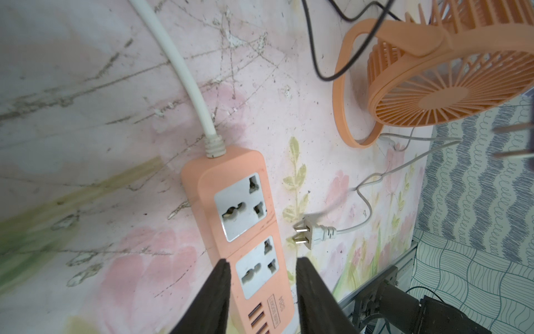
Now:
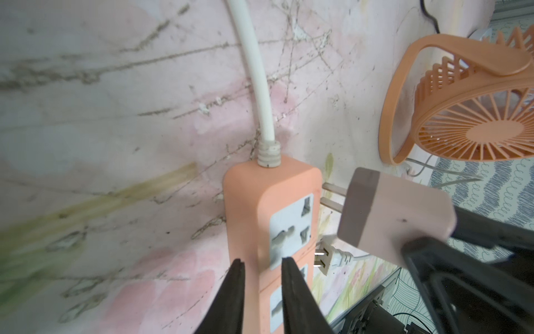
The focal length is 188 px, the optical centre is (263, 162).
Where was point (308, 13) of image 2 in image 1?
[239, 24]
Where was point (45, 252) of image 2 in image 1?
[50, 230]
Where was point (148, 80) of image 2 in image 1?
[109, 98]
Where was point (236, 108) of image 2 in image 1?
[187, 109]
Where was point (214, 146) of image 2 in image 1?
[173, 141]
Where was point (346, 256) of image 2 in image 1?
[328, 230]
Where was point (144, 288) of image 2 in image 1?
[133, 260]
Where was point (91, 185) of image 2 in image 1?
[78, 179]
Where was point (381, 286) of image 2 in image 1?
[394, 267]
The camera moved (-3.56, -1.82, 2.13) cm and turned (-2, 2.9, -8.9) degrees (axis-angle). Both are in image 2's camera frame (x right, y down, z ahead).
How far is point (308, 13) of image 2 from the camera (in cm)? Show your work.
Same point in image 1: (239, 24)
Lens distortion: small, but non-square pixels can throw off triangulation
Depth by eye ≈ 11.2 cm
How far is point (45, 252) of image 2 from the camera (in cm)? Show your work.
Same point in image 1: (50, 230)
Lens distortion: small, but non-square pixels can throw off triangulation
Depth by eye ≈ 6.6 cm
